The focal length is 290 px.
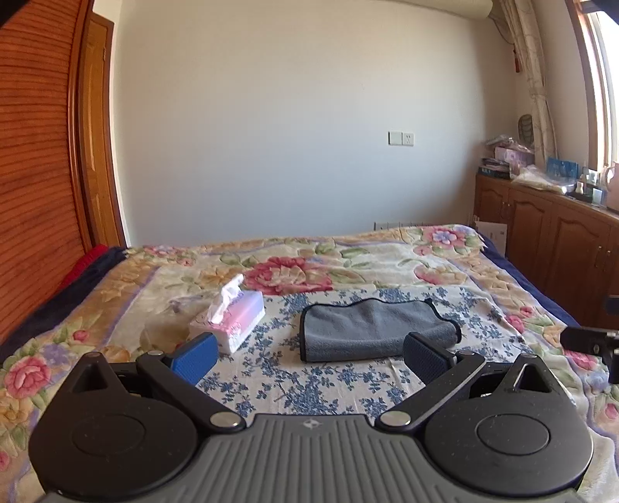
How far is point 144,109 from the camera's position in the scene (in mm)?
1451

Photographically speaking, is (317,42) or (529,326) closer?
(529,326)

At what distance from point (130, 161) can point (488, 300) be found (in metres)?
2.09

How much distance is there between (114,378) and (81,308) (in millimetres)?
745

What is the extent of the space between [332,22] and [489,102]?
3.980 feet

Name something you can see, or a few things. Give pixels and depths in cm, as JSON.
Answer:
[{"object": "grey towel", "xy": [371, 329], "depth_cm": 54.2}, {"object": "floral bedspread", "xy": [445, 271], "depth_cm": 82.6}, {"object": "blue-flowered cloth", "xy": [309, 382], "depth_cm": 42.7}]

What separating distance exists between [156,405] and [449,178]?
205.4cm

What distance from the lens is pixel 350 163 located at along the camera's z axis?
170.5 cm

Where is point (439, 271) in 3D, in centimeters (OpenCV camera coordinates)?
(38.8, 1.1, 81.9)

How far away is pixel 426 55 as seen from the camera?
1.40 meters

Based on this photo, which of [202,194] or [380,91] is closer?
[380,91]

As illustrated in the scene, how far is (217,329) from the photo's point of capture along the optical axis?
18.86 inches

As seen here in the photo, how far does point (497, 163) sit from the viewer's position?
59.21 inches

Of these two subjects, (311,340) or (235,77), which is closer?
(311,340)

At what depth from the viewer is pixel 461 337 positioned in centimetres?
46.5

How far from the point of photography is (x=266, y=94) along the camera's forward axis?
1503mm

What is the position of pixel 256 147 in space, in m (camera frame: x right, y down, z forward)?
(-0.340, -0.734, 1.638)

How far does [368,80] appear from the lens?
1.49 m
